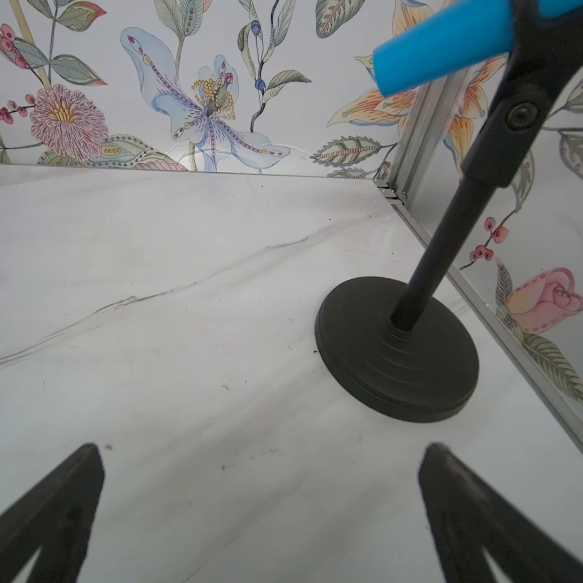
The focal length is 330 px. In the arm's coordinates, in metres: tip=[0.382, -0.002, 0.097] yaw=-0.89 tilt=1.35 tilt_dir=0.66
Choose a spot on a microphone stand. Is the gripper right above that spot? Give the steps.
Microphone stand: pixel (400, 353)
Going straight down, the gripper lands at: (236, 550)
Offset right in the picture ≈ 0.104 m
Offset up in the picture ≈ 0.097 m
Picture right, in the arm's axes = (cos(yaw), sin(yaw)) = (cos(-0.89), sin(-0.89)) = (0.629, -0.777)
Picture up, in the arm's axes = (-sin(yaw), cos(yaw)) = (0.777, 0.629)
Move = offset right · picture right + offset up · picture up = 0.104 · (0.629, -0.777) + 0.097 · (0.777, 0.629) = (0.141, -0.020) m
New position = tip + move = (0.382, -0.002) + (0.141, -0.020) = (0.523, -0.022) m
Length of the move = √(0.141² + (-0.020)²) = 0.142 m
Lined up (within 0.02 m)? 0.142 ≥ 0.02, so no
